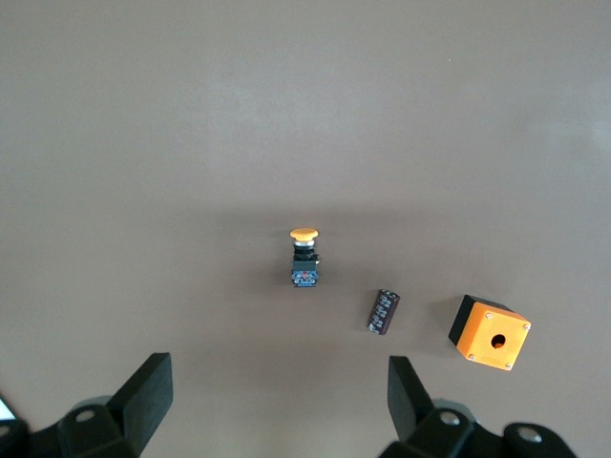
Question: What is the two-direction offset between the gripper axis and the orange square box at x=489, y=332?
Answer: 268 millimetres to the right, then 123 millimetres down

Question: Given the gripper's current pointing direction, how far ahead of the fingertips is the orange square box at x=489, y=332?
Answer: approximately 335 millimetres

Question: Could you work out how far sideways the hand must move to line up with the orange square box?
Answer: 268 millimetres to the right

